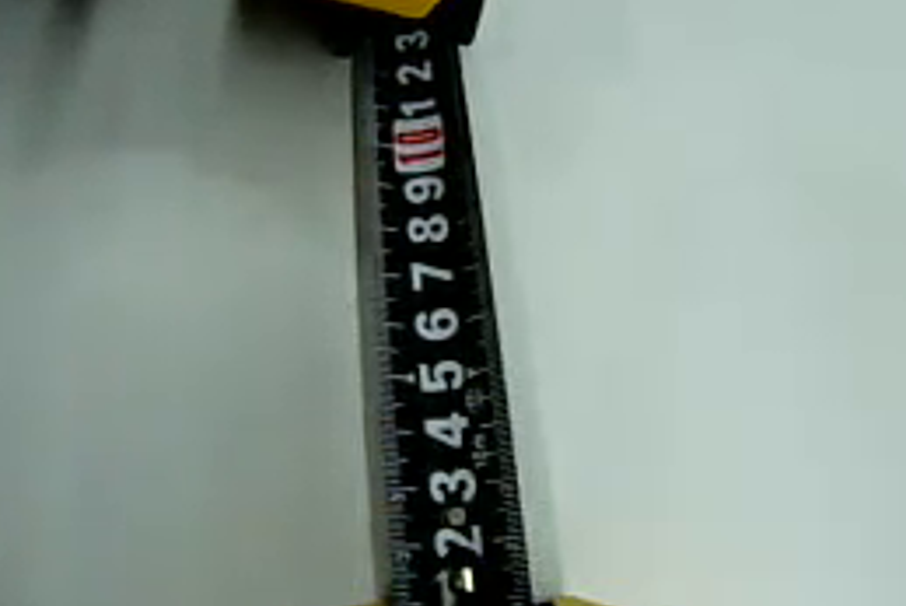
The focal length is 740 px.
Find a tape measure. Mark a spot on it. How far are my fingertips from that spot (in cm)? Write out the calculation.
Where the fingertips would meet: pixel (492, 574), depth ≈ 12.5 cm
Tape measure: pixel (456, 569), depth ≈ 10.6 cm
Ahead = object depth − fingertip depth = 10.6 − 12.5 = -1.9 cm
Right of the fingertips ≈ -0.6 cm
Down from the fingertips ≈ -1.0 cm
Straight-line distance = √(ahead² + right² + down²) = √((-1.9)² + (-0.6)² + (-1.0)²) = 2.2 cm
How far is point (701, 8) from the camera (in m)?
0.180
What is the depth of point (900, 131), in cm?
16.3
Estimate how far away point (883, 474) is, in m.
0.130
